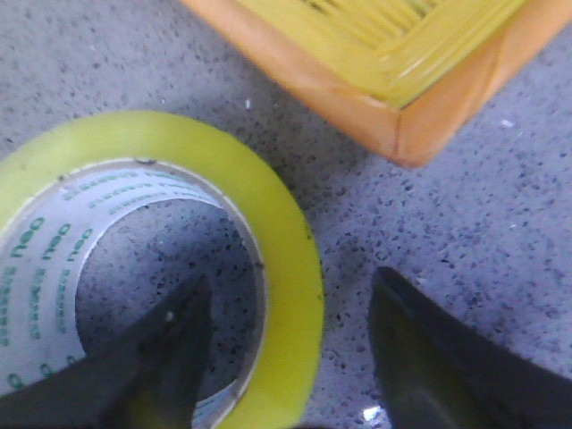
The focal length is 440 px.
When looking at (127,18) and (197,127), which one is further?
(127,18)

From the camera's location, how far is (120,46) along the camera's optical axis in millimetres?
183

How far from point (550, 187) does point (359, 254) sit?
0.074 meters

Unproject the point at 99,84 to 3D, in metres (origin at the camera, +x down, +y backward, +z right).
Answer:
(-0.045, -0.180, -0.076)

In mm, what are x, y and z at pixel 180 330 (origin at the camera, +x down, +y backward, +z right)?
(27, -88, -21)

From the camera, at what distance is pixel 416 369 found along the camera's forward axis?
83mm

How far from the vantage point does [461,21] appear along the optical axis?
0.129 metres

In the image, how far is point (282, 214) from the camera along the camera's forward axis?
0.388 feet

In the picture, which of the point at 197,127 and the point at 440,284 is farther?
the point at 440,284

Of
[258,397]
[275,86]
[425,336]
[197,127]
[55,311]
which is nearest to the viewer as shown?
[425,336]

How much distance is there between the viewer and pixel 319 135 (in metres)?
0.171

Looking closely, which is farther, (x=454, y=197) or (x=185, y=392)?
(x=454, y=197)

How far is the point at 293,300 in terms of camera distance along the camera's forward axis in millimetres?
112

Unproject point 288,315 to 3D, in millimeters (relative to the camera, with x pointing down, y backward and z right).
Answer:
(30, -110, 0)

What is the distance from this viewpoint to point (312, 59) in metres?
0.110

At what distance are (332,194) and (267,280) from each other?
62 millimetres

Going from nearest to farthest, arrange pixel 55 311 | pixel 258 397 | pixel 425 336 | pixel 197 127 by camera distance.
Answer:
pixel 425 336, pixel 258 397, pixel 197 127, pixel 55 311

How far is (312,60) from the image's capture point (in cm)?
11.0

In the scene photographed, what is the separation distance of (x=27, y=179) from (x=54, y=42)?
8.8cm

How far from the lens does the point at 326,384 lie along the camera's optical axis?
0.154 metres

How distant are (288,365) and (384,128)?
62mm

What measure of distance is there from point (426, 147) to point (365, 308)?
0.246 feet

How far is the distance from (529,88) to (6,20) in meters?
0.216
